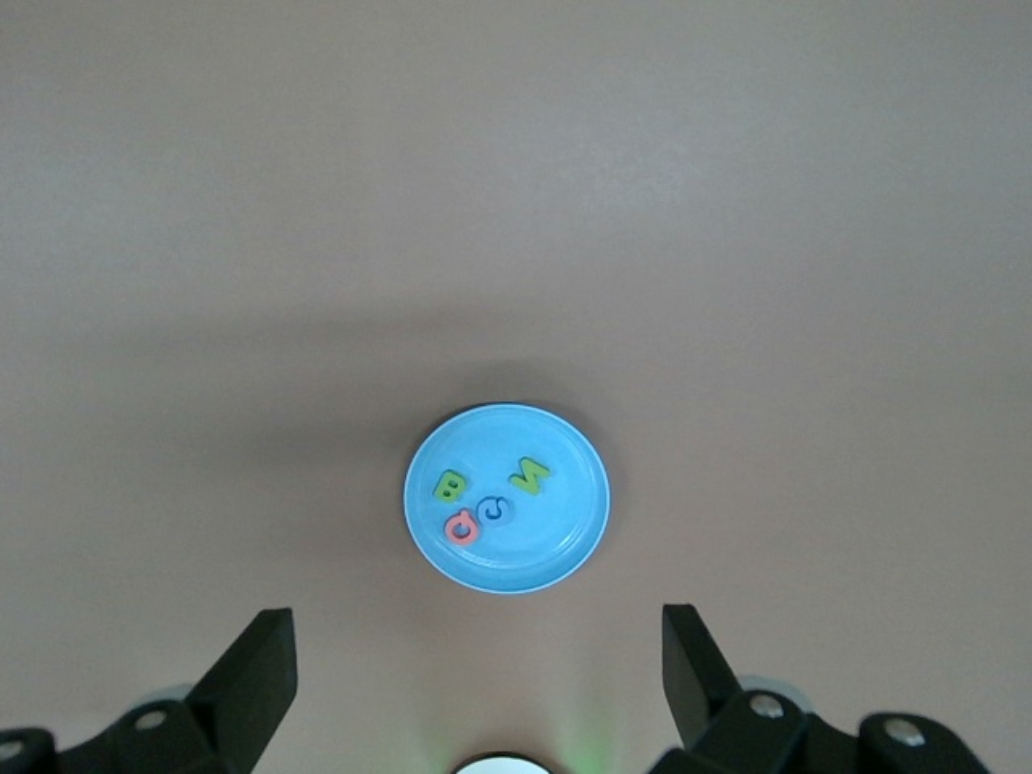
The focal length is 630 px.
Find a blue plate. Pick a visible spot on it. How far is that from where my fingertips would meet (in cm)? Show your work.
Where the fingertips would meet: at (478, 616), depth ≈ 16.4 cm
Blue plate: at (507, 484), depth ≈ 61.7 cm
Forward = object depth − fingertip depth = 61.7 − 16.4 = 45.3 cm
Right of the fingertips ≈ -0.1 cm
Down from the fingertips ≈ 3.4 cm
Distance = √(forward² + right² + down²) = √(45.3² + (-0.1)² + 3.4²) = 45.4 cm
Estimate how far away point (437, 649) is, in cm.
66.9
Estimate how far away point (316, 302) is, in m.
0.578
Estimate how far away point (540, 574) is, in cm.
62.9
